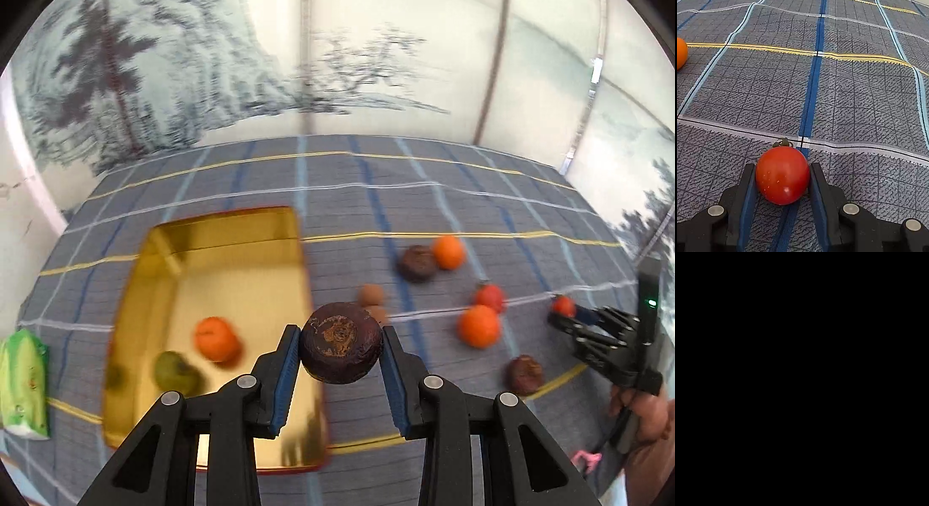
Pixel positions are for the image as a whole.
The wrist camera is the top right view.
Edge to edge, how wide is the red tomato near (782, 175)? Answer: Approximately 3.1 cm.
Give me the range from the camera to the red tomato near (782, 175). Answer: Approximately 10.0 cm.
